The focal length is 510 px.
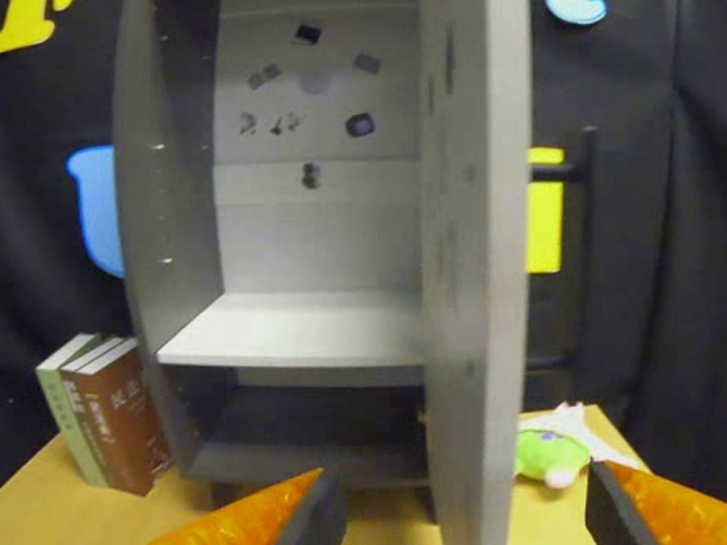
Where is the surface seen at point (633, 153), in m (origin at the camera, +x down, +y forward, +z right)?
(-0.296, 0.967, 0.571)

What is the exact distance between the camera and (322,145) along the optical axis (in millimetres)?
817

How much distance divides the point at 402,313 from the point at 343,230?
19.8cm

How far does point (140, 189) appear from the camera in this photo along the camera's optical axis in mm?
580

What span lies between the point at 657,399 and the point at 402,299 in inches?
30.14

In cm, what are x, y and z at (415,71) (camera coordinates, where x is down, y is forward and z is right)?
(-37.3, 77.4, 7.3)

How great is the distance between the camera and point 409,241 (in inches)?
33.27

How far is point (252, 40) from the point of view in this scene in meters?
0.78

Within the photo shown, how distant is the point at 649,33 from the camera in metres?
0.88

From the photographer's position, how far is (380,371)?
2.890ft

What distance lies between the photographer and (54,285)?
90.0 centimetres

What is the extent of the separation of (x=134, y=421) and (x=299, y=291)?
1.238ft

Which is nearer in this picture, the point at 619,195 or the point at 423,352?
the point at 423,352

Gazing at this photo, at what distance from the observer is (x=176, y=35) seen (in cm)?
62.7

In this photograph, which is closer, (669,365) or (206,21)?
(206,21)

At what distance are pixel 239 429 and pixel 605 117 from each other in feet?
3.19

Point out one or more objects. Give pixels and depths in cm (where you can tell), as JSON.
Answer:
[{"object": "small green plush toy", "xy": [551, 456], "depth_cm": 69.6}, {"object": "cabinet door", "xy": [476, 186]}]

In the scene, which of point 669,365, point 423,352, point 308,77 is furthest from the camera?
point 669,365
